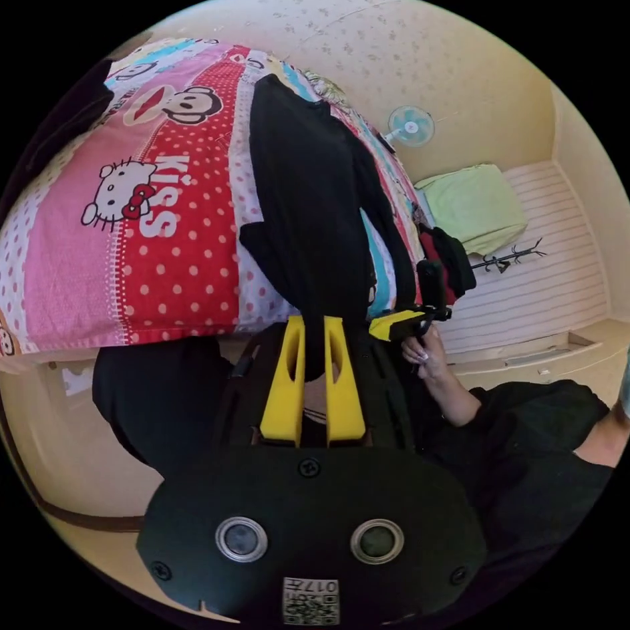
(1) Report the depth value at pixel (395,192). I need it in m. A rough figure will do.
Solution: ~0.69m
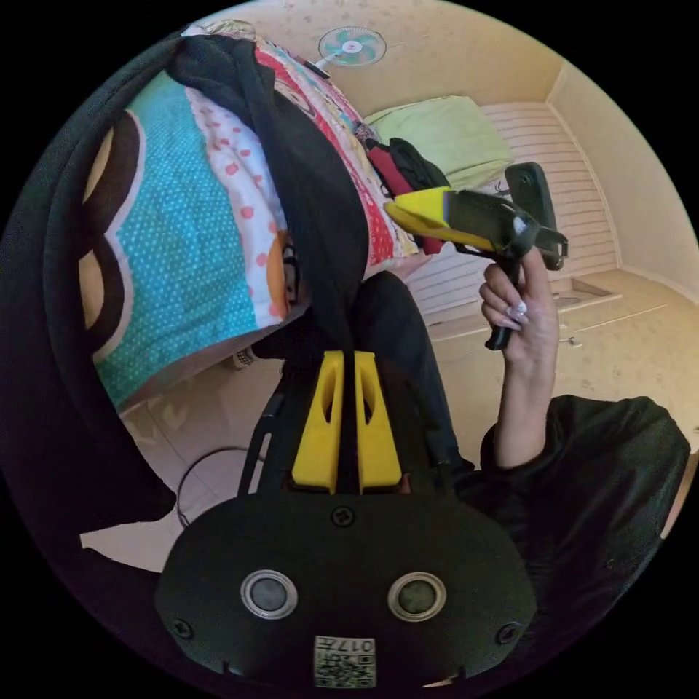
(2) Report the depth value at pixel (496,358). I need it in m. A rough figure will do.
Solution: ~0.96m
